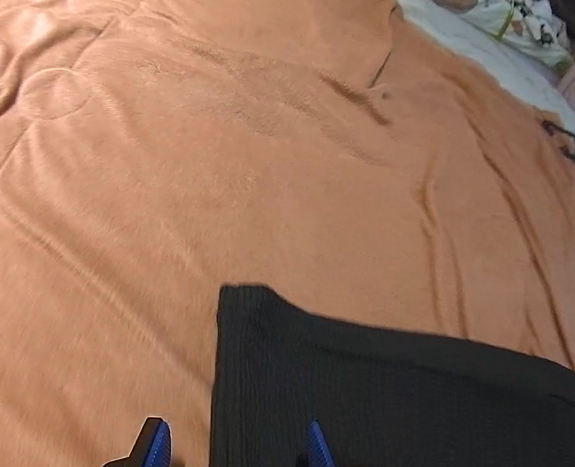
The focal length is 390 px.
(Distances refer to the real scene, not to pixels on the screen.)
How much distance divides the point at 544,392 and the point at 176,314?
0.234 m

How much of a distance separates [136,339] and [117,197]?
0.080 m

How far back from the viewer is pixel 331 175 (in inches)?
10.06

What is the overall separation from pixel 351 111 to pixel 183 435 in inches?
9.99

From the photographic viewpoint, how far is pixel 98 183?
0.192 m

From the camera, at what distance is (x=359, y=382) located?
0.557 feet

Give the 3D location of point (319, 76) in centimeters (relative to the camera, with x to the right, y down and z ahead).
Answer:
(2.8, -12.7, 29.6)

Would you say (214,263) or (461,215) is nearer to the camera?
(214,263)

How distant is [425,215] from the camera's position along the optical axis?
0.890 ft

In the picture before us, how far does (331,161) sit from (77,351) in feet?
0.642

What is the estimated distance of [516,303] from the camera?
0.266m

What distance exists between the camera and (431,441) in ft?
0.529

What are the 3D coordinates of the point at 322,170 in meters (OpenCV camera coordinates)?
(0.023, -0.042, 0.255)

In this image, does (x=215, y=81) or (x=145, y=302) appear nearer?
(x=145, y=302)

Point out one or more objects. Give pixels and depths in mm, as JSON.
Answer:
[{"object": "orange blanket", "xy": [41, 265], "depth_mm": 157}, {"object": "black knit garment", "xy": [423, 445], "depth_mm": 159}]

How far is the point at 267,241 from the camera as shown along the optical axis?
0.207 metres

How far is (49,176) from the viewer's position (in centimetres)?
18.4

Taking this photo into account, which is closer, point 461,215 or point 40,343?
point 40,343
